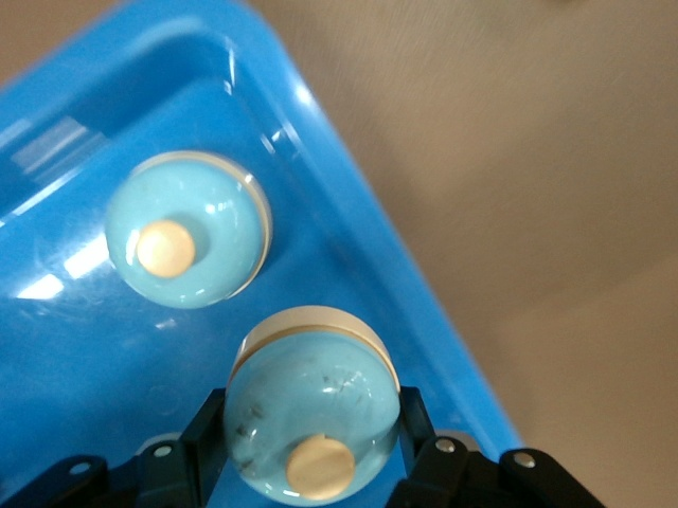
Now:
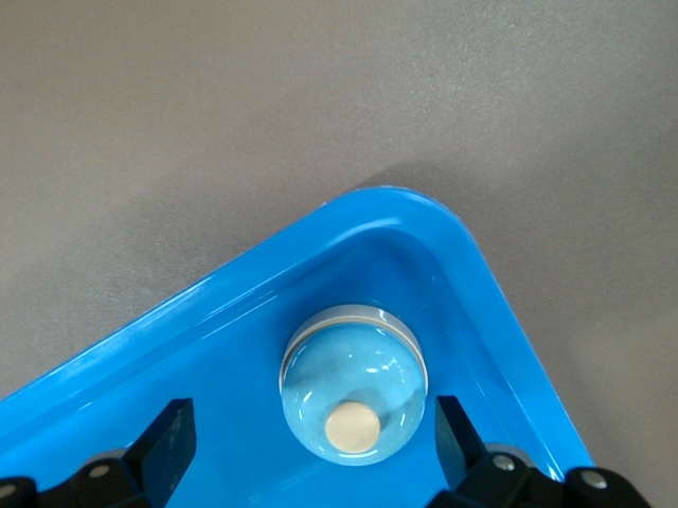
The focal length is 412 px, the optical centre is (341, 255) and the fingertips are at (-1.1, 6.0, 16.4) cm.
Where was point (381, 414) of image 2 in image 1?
[200, 245]
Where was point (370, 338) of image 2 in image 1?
[208, 176]
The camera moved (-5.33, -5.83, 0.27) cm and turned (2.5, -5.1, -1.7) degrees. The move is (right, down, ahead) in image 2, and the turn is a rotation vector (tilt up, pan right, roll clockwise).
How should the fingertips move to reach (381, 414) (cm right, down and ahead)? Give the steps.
Same point in image 1: (200, 245)
Lens distortion: small
With the camera's turn undone = (200, 245) rotated by (-2.5, 5.1, 1.7) degrees = (240, 259)
Parallax in y = 259 - 414 = -155 px
Pixels from centre = 259 - 255 = 4 px
Depth = (focal length * move down - pixels from centre * move ahead) / parallax = (412 * (-5.83) - 4 * 0.27) / (-155) = (-2401.96 - 1.08) / (-155) = -2403.04 / (-155) = 15.5 cm
Right of the camera = (x - centre x) * depth / focal length = (381 - 341) * 15.5 / 412 = 1.5 cm
Down from the camera = (y - centre y) * depth / focal length = (414 - 255) * 15.5 / 412 = 6.0 cm
From the fingertips = (right, down, depth) - fingertips = (1.5, 6.0, 15.5) - (-1.1, 6.0, 16.4) = (2.6, 0.0, -0.9) cm
Would closing now pinch that exact spot? maybe
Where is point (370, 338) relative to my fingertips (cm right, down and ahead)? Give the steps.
Same point in image 1: (208, 176)
Lens distortion: small
With the camera's turn undone = (208, 176) rotated by (-2.5, 5.1, 1.7) degrees = (250, 193)
Parallax in y = 193 - 338 = -145 px
Pixels from centre = 193 - 255 = -62 px
Depth = (focal length * move down - pixels from centre * move ahead) / parallax = (412 * (-5.83) - (-62) * 0.27) / (-145) = (-2401.96 - (-16.74)) / (-145) = -2385.22 / (-145) = 16.4 cm
Right of the camera = (x - centre x) * depth / focal length = (370 - 341) * 16.4 / 412 = 1.2 cm
Down from the camera = (y - centre y) * depth / focal length = (338 - 255) * 16.4 / 412 = 3.3 cm
From the fingertips = (right, down, depth) - fingertips = (1.2, 3.3, 16.4) - (-1.1, 6.0, 16.4) = (2.3, -2.7, 0.0) cm
Would closing now pinch that exact spot? no
